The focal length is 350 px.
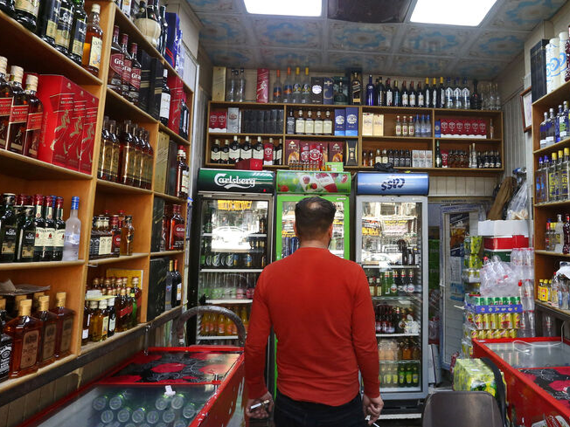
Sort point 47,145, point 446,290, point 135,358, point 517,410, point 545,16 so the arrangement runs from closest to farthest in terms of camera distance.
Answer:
point 47,145, point 517,410, point 135,358, point 545,16, point 446,290

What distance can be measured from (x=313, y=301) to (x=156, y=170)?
59.1 inches

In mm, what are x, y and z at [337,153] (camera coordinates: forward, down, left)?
(4673, -808, -720)

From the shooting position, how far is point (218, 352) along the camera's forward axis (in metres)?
2.63

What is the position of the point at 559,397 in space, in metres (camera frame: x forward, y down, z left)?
(1.70, 0.94, -1.40)

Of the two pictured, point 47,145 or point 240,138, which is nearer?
point 47,145

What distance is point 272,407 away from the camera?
6.28ft

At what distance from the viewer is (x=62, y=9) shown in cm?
164

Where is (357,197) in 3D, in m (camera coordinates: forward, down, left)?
(3.88, -0.18, -0.82)

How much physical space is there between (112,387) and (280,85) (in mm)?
4067

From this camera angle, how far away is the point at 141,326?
7.54 feet

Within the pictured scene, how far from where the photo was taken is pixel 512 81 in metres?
4.32

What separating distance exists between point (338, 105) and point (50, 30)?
11.9 feet

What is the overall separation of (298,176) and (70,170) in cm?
249

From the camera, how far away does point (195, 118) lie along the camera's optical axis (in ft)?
13.8

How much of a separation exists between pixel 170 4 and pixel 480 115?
4.07 meters

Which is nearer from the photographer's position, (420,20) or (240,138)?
(420,20)

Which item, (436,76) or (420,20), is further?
(436,76)

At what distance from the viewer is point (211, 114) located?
477cm

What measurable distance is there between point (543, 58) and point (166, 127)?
3.25m

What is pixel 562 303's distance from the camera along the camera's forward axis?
256cm

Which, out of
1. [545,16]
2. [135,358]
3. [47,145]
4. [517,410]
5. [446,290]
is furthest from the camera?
[446,290]

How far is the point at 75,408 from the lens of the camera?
1846mm
